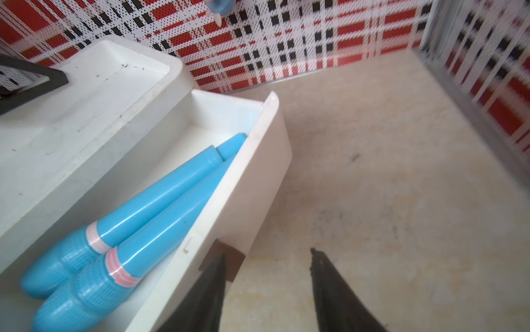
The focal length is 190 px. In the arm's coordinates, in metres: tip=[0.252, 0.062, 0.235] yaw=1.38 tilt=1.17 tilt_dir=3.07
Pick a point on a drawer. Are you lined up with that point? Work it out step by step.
Drawer: pixel (208, 116)
Spot straight below the gripper: (312, 306)
Offset right in the image ≈ -0.083 m
Offset up in the image ≈ 0.169 m
Image right, in the arm's axes = (cos(yaw), sin(yaw)) = (cos(1.38), sin(1.38)) = (0.190, 0.982)
Image up, in the arm's axes = (-sin(yaw), cos(yaw)) = (-0.982, 0.190)
Move = offset right × image right + offset up × image up = -0.083 × (0.190, 0.982) + 0.169 × (-0.982, 0.190) = (-0.182, -0.049) m
Goal = tip + move = (0.252, 0.062) + (-0.182, -0.049) = (0.070, 0.013) m
Length of the move = √((-0.182)² + (-0.049)²) = 0.188 m
Lined up (within 0.02 m)? 0.188 ≥ 0.02, so no
